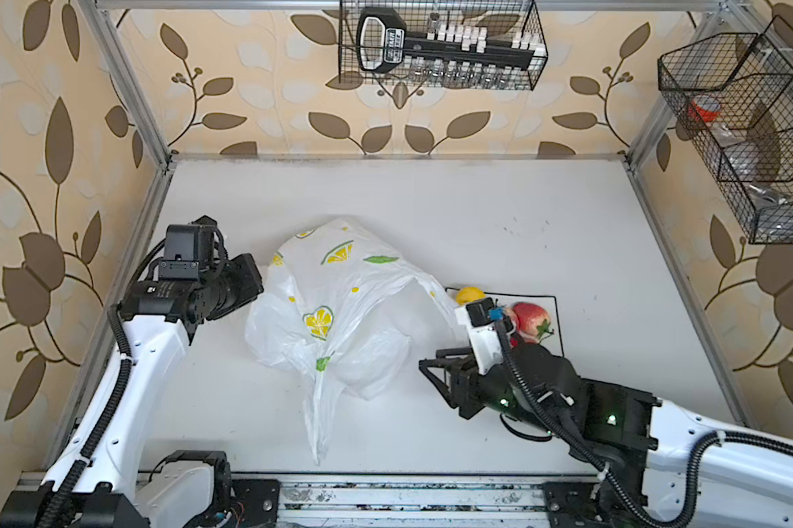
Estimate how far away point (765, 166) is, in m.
0.807
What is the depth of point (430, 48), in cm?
85.5
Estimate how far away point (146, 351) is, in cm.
50.2
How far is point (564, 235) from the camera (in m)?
1.084
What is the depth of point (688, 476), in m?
0.486
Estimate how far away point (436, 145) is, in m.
1.244
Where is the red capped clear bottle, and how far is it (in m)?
(704, 108), 0.895 m
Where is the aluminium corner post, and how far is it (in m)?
(654, 127), 1.171 m
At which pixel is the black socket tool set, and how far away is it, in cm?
(384, 45), 86.4 cm
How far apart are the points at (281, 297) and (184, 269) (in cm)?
23.6
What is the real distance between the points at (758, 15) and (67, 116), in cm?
125.6
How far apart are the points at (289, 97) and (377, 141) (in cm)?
24.3
